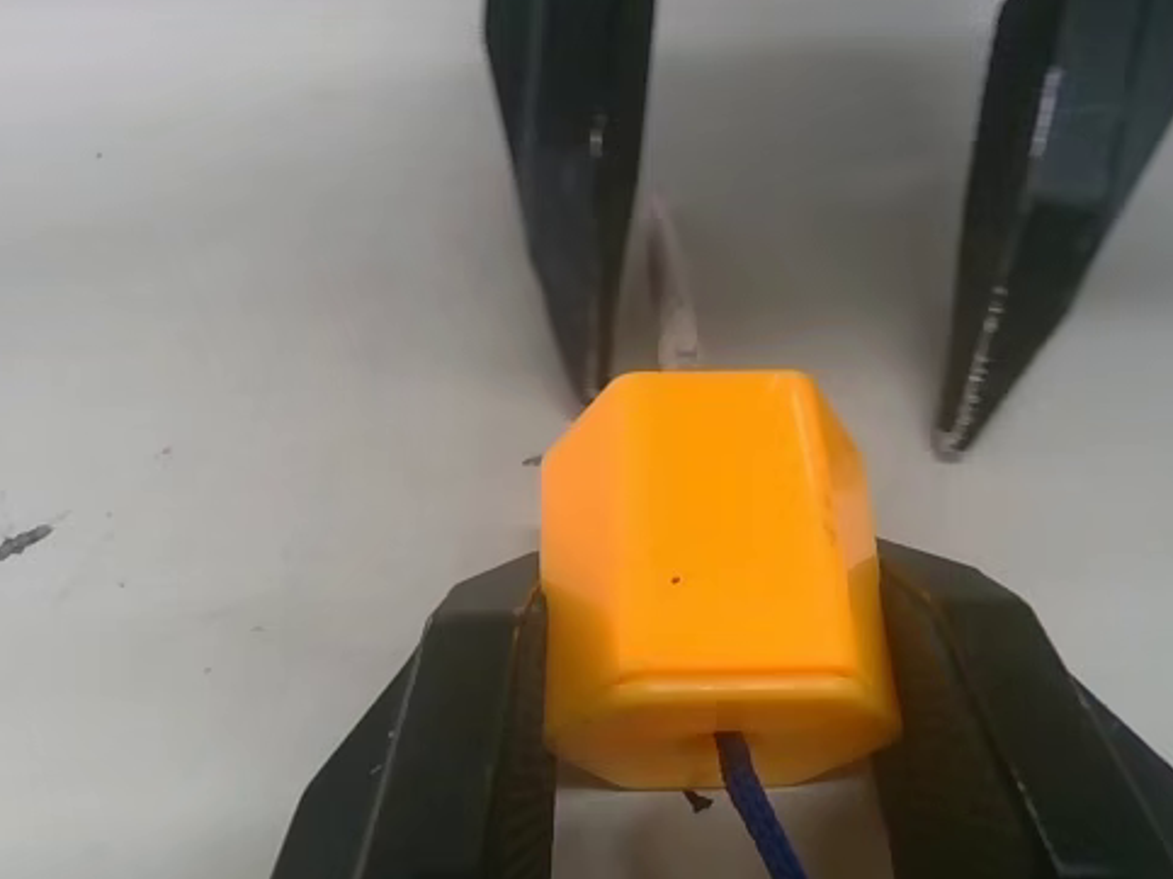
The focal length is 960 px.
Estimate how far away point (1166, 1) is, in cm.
9.1
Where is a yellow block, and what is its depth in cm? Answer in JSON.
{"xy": [707, 564], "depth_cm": 7.8}
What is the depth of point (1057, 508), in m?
0.111
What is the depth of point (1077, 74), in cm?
9.2
